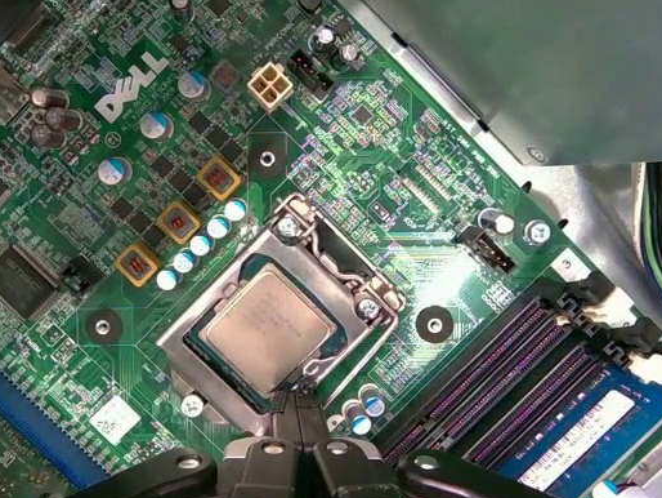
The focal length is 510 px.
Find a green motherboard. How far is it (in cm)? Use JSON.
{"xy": [366, 146], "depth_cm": 16.1}
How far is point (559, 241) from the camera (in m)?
0.162
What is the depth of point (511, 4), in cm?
10.9
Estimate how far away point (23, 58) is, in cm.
16.0
